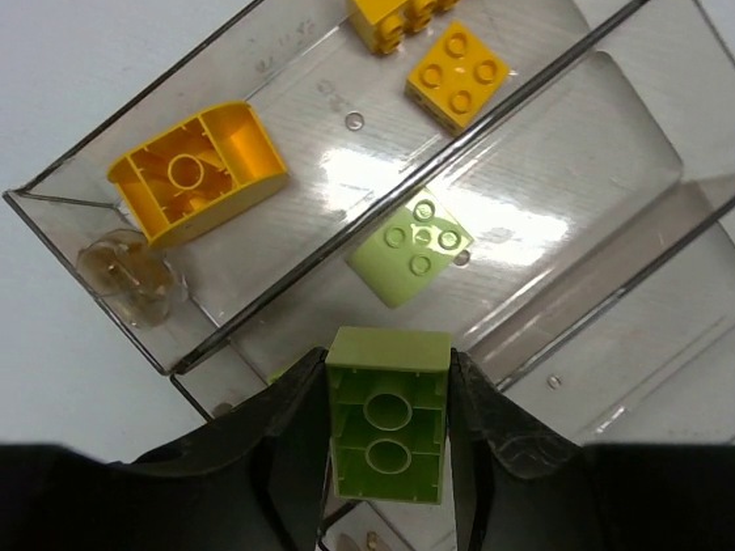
Which of the orange-yellow face brick at (461,73) or the lime green lego at (388,374) survives longer if the picture is cropped downward from its top? Return JSON. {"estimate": "the lime green lego"}
If the image were displayed upside down on a monitor, which of the orange-yellow face brick at (461,73) or the lime green lego at (388,374) would a viewer see further down the screen? Return JSON. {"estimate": "the orange-yellow face brick"}
Towing the lime green lego at (388,374) and the orange-yellow face brick at (461,73) away from the lens together, is the lime green lego at (388,374) the trailing one? Return JSON. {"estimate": "yes"}
